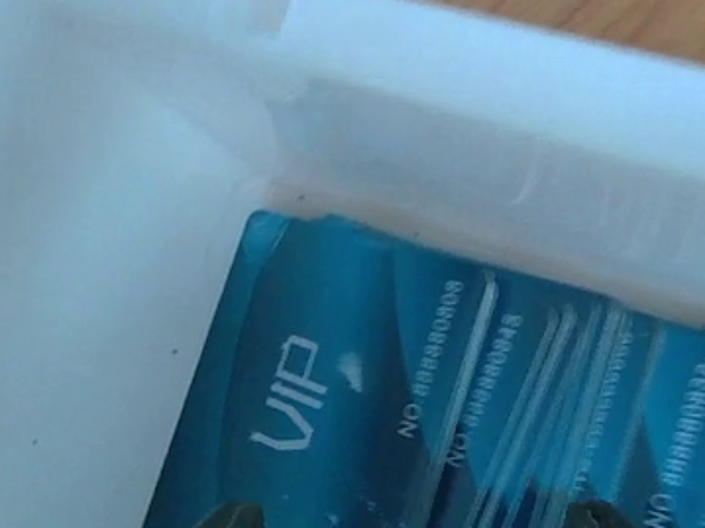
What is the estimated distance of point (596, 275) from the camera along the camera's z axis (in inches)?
5.58

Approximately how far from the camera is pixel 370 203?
0.154 metres

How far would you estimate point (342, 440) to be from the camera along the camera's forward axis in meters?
0.140

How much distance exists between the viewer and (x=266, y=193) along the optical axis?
0.160 metres

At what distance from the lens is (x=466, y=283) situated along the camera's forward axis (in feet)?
0.457
